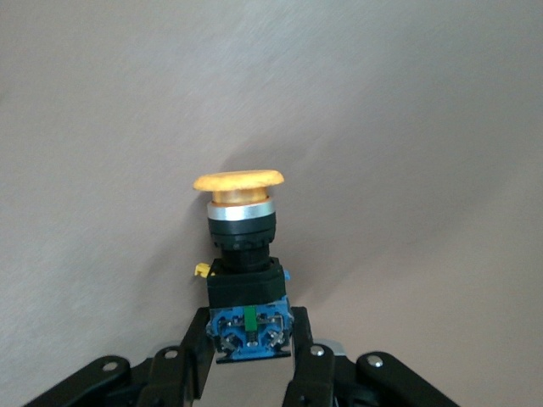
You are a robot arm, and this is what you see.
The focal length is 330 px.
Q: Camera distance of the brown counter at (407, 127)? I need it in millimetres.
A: About 180 millimetres
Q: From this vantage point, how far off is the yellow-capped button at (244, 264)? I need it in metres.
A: About 0.129 metres
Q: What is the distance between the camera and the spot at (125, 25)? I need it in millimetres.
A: About 154 millimetres
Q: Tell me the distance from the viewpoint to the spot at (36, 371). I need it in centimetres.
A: About 16.2 centimetres
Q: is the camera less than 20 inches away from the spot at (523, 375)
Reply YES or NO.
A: YES
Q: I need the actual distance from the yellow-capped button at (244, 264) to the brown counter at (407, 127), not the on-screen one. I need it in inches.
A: About 4.7 inches
